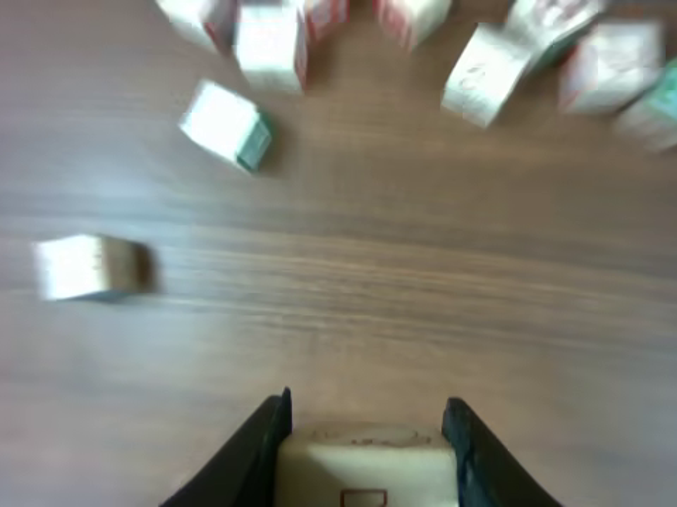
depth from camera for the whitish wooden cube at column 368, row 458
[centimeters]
roughly 7.5 cm
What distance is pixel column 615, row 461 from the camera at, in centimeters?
roughly 23.0 cm
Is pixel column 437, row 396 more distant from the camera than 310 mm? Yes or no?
no
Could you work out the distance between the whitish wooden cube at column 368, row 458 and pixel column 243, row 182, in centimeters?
roughly 21.7 cm
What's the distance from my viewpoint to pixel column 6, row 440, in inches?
roughly 10.8 in
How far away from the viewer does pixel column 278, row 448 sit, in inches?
roughly 3.2 in
